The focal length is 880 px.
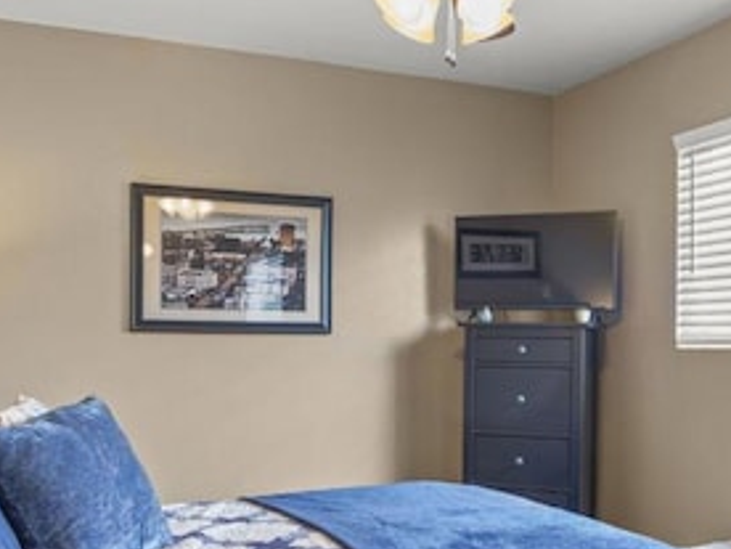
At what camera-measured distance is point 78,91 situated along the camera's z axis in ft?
12.2

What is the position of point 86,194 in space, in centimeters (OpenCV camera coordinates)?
(-114, -31, 371)

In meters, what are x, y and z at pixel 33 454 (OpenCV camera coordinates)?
(-0.65, 0.36, 1.73)

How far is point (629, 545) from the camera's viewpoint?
1.94 meters

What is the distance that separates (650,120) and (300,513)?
2.46 m

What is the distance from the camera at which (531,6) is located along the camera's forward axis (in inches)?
133

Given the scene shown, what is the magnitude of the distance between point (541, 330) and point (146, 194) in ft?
5.82

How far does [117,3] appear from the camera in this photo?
3464 millimetres

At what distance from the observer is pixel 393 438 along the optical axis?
13.5ft

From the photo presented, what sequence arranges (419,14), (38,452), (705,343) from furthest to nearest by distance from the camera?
(705,343) > (419,14) > (38,452)

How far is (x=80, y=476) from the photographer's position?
1789 millimetres

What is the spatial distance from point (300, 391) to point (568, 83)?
6.53ft

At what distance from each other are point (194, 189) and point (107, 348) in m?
0.77

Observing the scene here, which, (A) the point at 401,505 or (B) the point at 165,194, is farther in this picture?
(B) the point at 165,194

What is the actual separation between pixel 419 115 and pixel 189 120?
1.10 m

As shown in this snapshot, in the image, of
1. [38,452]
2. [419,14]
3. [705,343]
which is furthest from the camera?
[705,343]

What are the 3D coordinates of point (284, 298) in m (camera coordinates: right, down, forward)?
(-0.36, 0.12, 3.96)

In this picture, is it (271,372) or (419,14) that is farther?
(271,372)

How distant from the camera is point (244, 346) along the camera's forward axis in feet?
12.8

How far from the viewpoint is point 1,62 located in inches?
143

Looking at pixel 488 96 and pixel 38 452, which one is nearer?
pixel 38 452

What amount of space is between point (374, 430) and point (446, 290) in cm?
77

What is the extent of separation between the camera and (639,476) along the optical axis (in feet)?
12.4
